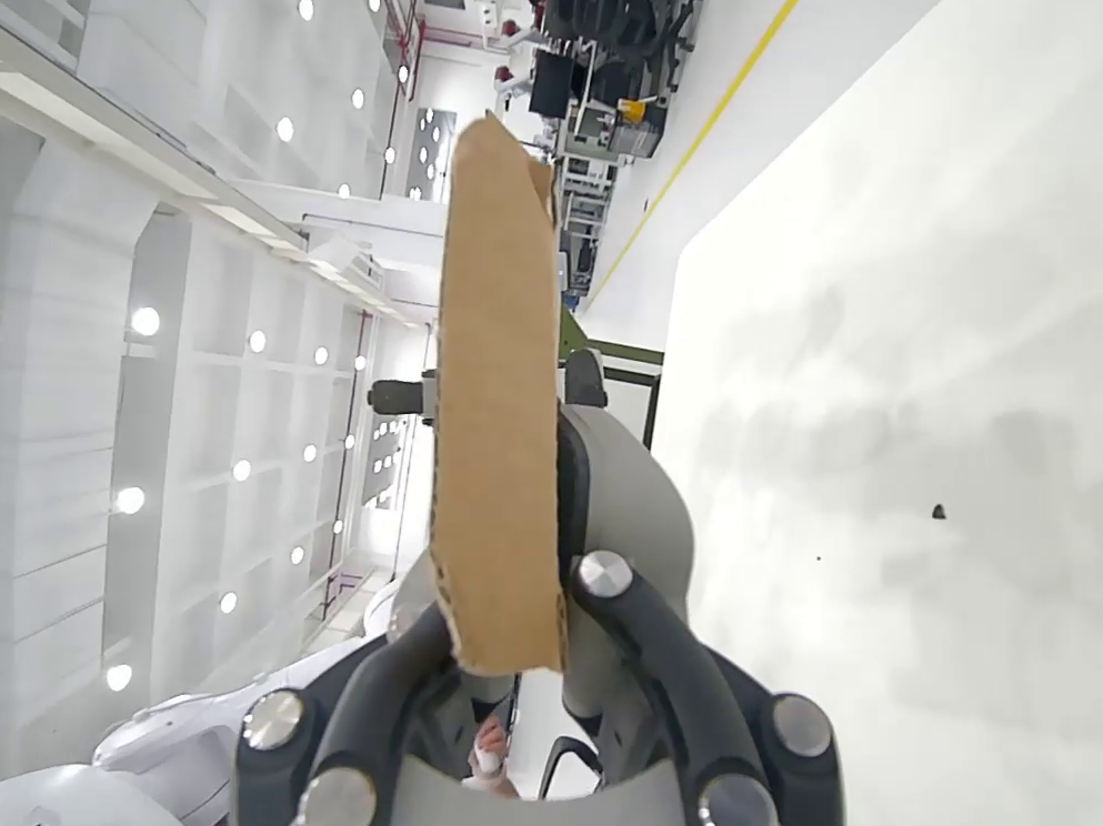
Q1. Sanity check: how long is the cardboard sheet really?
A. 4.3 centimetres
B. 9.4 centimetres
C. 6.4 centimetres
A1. B.

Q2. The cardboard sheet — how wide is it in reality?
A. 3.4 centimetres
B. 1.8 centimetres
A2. B.

